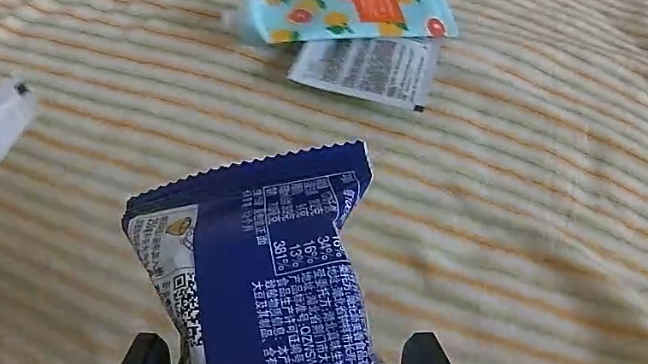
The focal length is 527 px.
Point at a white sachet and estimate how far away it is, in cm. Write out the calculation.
Location: (366, 63)
Opposite edges: (299, 48), (432, 78)
Span in the image = sqrt((432 - 299)^2 + (78 - 48)^2) = 136 px
Physical span: about 6.0 cm
Depth = focal length * physical span / span in the image = 527 * 6.0 / 136 = 23.2 cm
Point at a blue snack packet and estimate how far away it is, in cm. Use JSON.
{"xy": [287, 323], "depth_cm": 9.8}
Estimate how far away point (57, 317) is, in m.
0.18
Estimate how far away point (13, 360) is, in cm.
17.8
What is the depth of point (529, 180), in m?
0.20
